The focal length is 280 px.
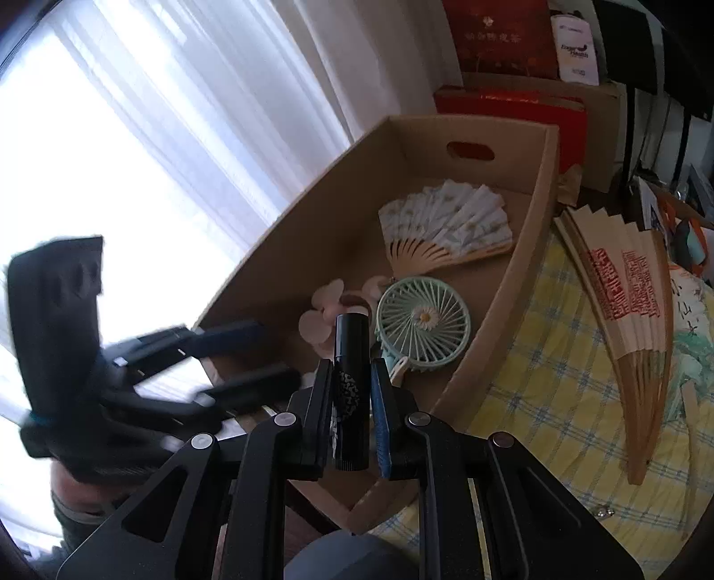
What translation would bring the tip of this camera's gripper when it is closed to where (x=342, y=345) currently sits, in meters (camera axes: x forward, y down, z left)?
(-0.007, -0.014, 0.005)

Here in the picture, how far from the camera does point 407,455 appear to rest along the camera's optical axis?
68 mm

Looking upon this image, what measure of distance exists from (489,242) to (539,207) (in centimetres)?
12.1

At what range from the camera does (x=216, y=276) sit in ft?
1.298

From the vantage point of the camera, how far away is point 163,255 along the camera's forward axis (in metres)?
0.322

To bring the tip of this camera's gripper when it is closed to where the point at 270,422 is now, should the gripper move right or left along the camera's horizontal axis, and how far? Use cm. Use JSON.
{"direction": "left", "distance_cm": 2.6}

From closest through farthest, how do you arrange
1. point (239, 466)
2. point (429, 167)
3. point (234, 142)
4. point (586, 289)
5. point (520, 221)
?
point (239, 466) < point (586, 289) < point (520, 221) < point (234, 142) < point (429, 167)

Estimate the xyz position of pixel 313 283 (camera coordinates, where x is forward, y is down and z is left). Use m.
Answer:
(0.333, -0.015, 0.044)

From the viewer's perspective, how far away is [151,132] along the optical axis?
227 millimetres

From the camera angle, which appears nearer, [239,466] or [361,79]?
[239,466]

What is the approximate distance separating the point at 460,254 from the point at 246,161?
29.9 cm

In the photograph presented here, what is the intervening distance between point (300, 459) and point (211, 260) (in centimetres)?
38.1

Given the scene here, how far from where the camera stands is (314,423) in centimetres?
7.9

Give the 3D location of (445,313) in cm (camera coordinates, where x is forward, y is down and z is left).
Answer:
(22.3, 1.5, -8.1)

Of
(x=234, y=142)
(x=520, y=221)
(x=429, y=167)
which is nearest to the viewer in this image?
(x=520, y=221)

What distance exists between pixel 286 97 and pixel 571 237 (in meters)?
0.399

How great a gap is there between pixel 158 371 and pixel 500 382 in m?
0.260

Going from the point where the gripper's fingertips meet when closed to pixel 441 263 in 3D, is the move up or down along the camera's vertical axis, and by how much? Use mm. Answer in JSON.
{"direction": "up", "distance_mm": 70}

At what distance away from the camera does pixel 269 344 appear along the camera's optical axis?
1.027ft

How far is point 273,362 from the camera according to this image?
0.315 metres

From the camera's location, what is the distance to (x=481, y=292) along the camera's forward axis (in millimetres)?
250

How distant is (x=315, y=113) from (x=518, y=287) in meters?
0.365

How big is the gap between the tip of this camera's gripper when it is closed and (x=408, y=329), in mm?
100

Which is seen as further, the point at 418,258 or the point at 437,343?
the point at 418,258

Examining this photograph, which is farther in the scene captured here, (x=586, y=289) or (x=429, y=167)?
(x=429, y=167)

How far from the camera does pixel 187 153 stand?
272mm

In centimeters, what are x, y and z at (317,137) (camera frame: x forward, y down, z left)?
(36.1, -23.8, 4.9)
